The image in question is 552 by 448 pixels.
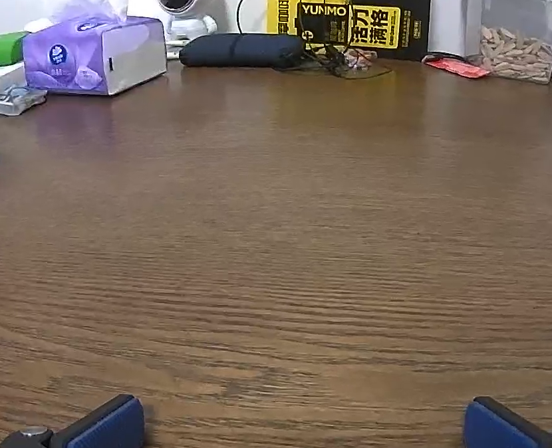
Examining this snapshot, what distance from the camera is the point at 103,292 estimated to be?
0.672ft

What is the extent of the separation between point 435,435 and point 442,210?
143 millimetres

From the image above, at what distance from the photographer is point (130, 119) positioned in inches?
15.38

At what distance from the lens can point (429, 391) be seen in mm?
157

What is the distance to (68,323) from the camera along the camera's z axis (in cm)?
18.9

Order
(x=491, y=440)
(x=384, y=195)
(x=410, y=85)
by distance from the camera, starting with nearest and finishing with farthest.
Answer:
(x=491, y=440), (x=384, y=195), (x=410, y=85)

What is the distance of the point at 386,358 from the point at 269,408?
0.046 meters

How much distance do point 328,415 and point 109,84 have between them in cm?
38.7

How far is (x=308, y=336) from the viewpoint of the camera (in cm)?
18.2

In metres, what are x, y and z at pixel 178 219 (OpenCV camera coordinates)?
(-0.049, -0.003, 0.253)

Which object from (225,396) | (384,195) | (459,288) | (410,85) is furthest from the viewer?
(410,85)

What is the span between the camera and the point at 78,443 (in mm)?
95

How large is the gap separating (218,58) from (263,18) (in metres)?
0.132

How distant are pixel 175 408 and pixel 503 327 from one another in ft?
0.415

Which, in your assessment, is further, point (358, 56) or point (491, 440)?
point (358, 56)

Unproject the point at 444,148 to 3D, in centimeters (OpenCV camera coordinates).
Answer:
(11.5, -5.4, 33.2)

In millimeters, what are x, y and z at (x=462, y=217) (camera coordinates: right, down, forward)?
(97, -5, 253)

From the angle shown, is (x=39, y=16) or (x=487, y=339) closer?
(x=487, y=339)

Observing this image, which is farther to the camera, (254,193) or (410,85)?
(410,85)

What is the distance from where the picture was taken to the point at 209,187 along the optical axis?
28.2 centimetres

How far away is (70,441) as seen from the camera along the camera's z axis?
9.4cm

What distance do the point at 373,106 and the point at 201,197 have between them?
19.7 cm

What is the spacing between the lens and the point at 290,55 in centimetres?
50.5
